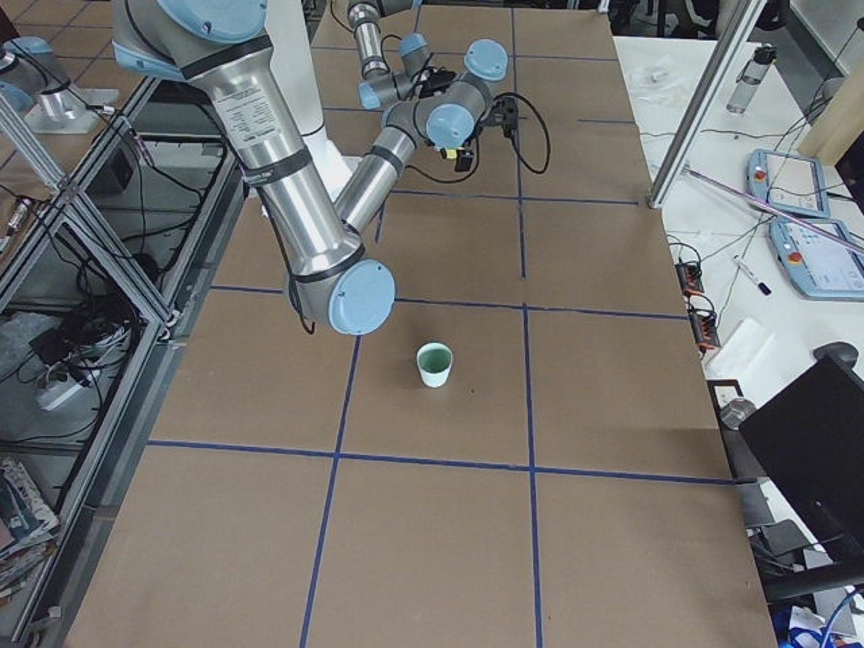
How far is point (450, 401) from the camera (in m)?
1.093
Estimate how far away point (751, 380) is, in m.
1.239
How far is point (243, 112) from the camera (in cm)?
61.3
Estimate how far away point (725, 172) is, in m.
1.702
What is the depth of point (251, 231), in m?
1.387
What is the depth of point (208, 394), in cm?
110.3
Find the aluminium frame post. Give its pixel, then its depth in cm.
(741, 23), 101.6 cm
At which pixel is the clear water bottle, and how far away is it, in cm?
(753, 72), 181.4 cm
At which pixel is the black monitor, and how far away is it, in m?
(805, 443), 0.839 m
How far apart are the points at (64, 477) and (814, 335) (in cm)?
236.1
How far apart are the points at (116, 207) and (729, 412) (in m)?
2.701
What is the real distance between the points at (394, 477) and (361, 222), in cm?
50.5
